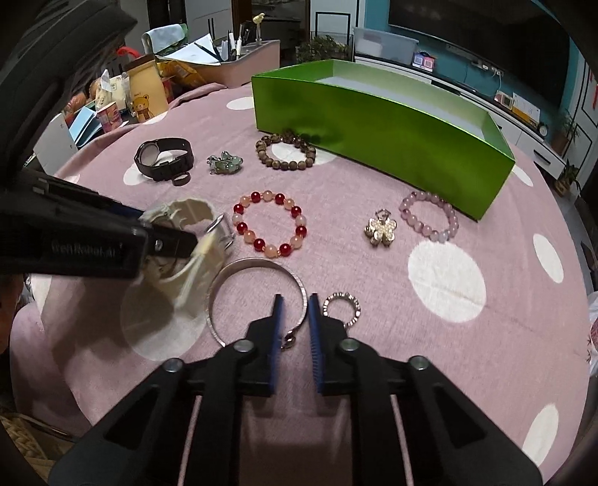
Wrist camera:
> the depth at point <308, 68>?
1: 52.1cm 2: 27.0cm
2
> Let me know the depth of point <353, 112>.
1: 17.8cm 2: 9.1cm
1
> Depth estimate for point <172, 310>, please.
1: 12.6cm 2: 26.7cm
1
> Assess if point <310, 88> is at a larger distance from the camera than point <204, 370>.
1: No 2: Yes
2
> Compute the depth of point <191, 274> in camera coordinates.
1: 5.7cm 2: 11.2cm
2
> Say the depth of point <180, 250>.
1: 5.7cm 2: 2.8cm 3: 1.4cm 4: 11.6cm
4
